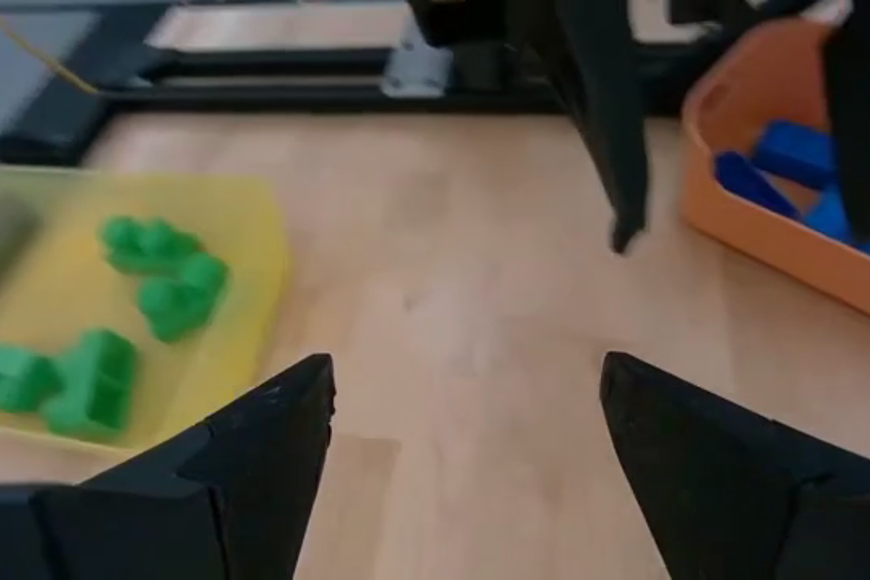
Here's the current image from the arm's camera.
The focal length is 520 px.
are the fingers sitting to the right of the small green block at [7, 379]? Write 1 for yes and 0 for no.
1

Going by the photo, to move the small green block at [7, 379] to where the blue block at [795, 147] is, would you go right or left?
right

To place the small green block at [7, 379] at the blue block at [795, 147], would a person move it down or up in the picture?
up

